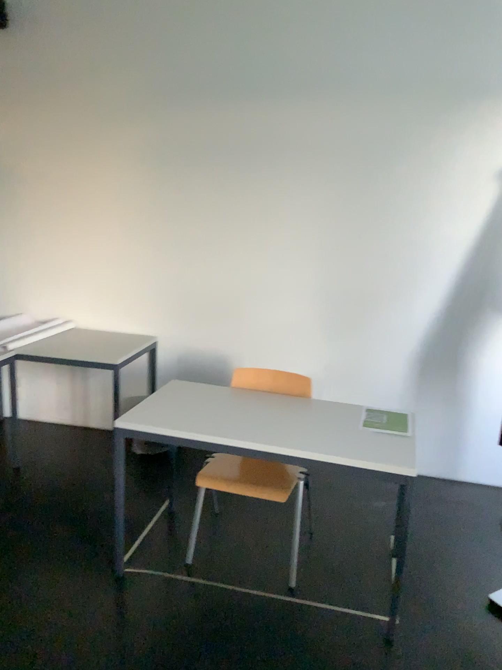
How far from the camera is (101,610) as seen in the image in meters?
2.23

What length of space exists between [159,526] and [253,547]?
19.5 inches

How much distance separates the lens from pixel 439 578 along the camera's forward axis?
8.29 ft

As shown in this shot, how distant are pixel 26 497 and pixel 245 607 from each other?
56.0 inches

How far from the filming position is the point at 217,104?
131 inches

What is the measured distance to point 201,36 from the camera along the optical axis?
10.7 ft

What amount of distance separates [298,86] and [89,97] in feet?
4.33

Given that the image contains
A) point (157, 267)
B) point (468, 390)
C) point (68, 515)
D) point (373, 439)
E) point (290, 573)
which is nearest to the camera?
point (373, 439)

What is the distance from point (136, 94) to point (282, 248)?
131cm

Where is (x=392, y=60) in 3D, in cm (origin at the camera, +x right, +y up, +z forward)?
(78, 147, 307)

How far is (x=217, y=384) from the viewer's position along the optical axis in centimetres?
365

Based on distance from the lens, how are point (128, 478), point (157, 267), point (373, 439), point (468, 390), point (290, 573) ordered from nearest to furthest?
point (373, 439), point (290, 573), point (128, 478), point (468, 390), point (157, 267)

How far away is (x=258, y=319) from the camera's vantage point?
3545 millimetres

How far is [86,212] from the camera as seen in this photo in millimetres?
3654

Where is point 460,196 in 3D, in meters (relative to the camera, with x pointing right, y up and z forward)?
(1.19, 0.74, 3.14)

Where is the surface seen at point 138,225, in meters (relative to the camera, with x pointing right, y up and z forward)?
(-0.72, 0.66, 3.59)

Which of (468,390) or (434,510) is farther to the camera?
(468,390)

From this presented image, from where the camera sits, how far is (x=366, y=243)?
3.31 metres

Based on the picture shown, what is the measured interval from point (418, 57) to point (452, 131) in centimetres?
44

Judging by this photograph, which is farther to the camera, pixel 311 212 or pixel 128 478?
pixel 311 212

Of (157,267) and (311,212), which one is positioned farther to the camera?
(157,267)

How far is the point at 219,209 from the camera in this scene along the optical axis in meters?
3.45

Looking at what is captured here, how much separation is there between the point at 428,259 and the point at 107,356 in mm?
1988
